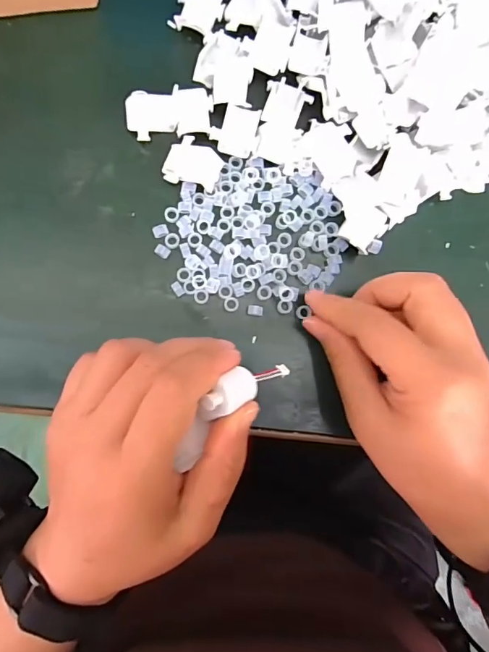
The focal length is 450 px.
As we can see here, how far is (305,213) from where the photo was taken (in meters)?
0.28

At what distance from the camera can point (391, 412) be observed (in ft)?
0.76

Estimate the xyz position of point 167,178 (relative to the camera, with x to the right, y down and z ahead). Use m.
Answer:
(-0.048, -0.091, 0.266)

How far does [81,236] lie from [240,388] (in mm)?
143

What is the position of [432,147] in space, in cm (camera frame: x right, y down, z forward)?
(11.1, -10.6, 27.0)

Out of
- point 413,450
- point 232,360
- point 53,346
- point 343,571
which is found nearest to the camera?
point 232,360

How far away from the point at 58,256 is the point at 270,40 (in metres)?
0.18

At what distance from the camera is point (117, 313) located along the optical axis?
266mm

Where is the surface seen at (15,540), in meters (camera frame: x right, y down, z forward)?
(-0.117, 0.109, 0.222)

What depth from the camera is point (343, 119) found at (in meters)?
0.27

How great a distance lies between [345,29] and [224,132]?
0.09 m

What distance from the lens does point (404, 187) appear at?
0.890ft

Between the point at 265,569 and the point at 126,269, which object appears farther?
the point at 265,569

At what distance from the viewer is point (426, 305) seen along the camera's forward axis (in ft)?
0.75

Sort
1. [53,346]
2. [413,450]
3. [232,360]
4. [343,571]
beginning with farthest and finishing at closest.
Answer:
[343,571] → [53,346] → [413,450] → [232,360]

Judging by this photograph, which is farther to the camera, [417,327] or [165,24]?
[165,24]

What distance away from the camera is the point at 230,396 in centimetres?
19.8

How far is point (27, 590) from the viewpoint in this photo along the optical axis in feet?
0.70

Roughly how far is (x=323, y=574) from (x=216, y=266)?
242 millimetres

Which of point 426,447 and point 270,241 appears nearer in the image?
point 426,447

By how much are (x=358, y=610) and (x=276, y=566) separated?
62 mm

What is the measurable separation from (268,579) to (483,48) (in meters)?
0.38

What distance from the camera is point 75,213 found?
0.868ft
